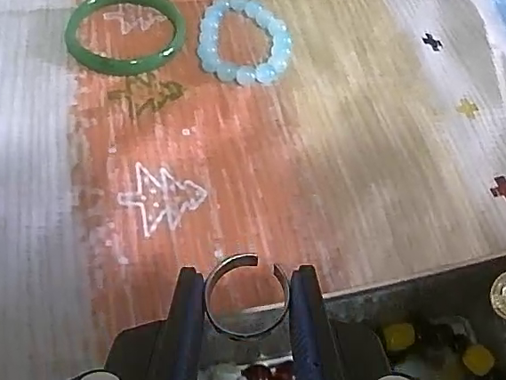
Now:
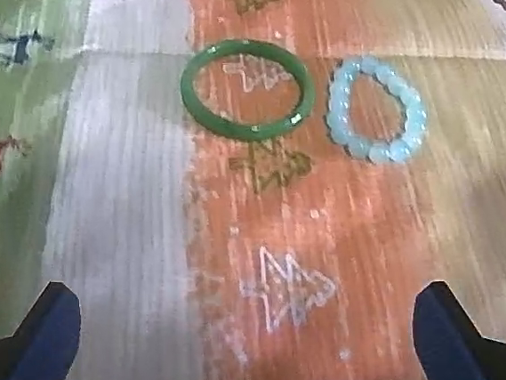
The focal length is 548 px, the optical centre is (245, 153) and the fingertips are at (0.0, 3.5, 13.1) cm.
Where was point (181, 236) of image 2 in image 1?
[66, 160]
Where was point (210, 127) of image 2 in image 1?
[91, 67]
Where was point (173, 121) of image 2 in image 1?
[58, 65]
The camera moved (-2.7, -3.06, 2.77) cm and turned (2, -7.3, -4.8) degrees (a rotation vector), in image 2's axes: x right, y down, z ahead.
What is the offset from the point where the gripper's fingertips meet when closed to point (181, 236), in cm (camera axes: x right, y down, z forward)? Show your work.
In image 1: (66, 160)
Lens distortion: small
Corrected for the turn = (66, 160) rotated by (-2, 7.3, 4.8) degrees = (140, 167)
Disparity in y = 167 - 236 = -69 px
Pixels from centre = 167 - 153 = 14 px
Depth = (focal length × move down - pixels from centre × move ahead) / disparity = (548 × (-3.06) - 14 × 2.77) / (-69) = (-1676.88 - 38.78) / (-69) = -1715.66 / (-69) = 24.9 cm
Right of the camera = (x - centre x) × depth / focal length = (181 - 245) × 24.9 / 548 = -2.9 cm
Down from the camera = (y - centre y) × depth / focal length = (236 - 153) × 24.9 / 548 = 3.8 cm
Offset = (right, down, depth) - fingertips = (-2.9, 3.8, 24.9) - (0.0, 3.5, 13.1) = (-2.9, 0.3, 11.8) cm
Would closing now pinch that exact spot? no
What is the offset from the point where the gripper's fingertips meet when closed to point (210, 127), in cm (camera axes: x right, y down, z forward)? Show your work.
In image 1: (91, 67)
Lens distortion: too large to triangulate
Depth by eye ≈ 28.4 cm
Right of the camera = (x - centre x) × depth / focal length = (210 - 245) × 28.4 / 548 = -1.8 cm
Down from the camera = (y - centre y) × depth / focal length = (127 - 153) × 28.4 / 548 = -1.3 cm
Offset = (right, down, depth) - fingertips = (-1.8, -1.3, 28.4) - (0.0, 3.5, 13.1) = (-1.8, -4.8, 15.3) cm
Would closing now pinch that exact spot? no
